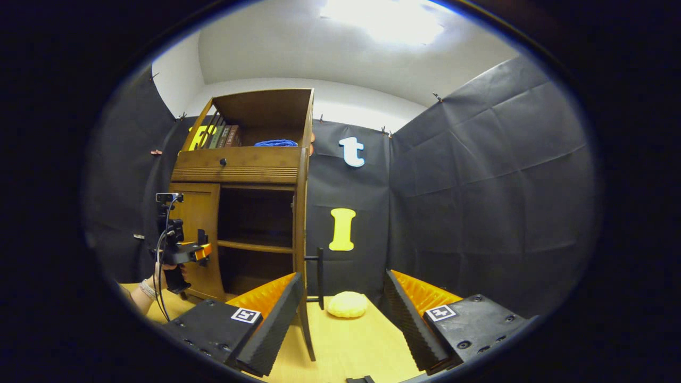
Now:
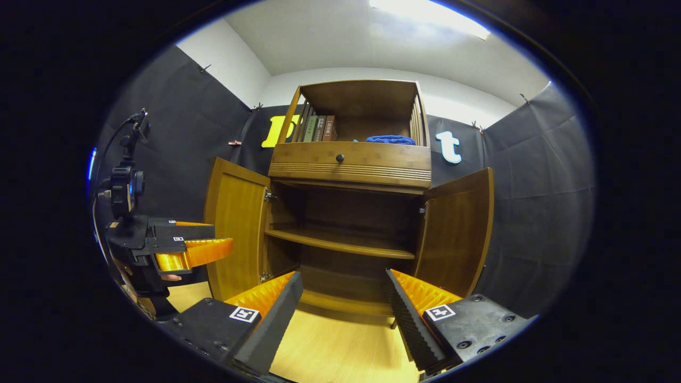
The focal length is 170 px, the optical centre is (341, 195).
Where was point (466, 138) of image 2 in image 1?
[373, 143]
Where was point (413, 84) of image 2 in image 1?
[309, 92]
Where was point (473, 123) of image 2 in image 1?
[383, 128]
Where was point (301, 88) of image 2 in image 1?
[213, 99]
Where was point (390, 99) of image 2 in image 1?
[289, 108]
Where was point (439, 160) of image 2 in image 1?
[340, 164]
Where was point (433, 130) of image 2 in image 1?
[337, 137]
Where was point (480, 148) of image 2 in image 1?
[387, 151]
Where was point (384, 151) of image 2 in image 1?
[261, 153]
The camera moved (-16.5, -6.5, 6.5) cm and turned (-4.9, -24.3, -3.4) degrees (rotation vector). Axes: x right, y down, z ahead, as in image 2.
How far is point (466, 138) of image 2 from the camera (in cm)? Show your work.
In image 1: (373, 143)
Lens distortion: too large to triangulate
Estimated depth ~ 99.3 cm
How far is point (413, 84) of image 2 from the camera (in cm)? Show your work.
In image 1: (309, 92)
Lens distortion: too large to triangulate
Estimated depth ~ 58.5 cm
